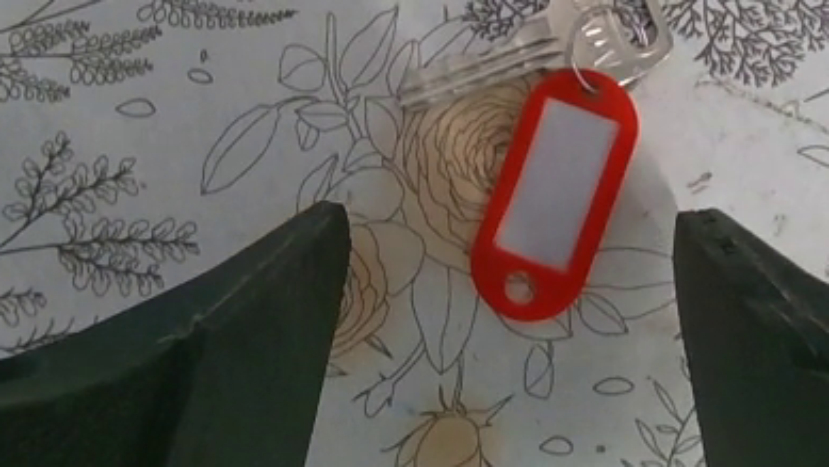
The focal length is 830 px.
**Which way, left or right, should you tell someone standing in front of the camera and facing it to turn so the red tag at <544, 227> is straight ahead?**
left

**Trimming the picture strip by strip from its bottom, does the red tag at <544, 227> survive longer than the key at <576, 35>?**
no

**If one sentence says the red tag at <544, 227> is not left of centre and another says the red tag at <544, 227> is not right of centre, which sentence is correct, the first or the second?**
the first

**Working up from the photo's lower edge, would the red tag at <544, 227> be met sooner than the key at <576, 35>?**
yes

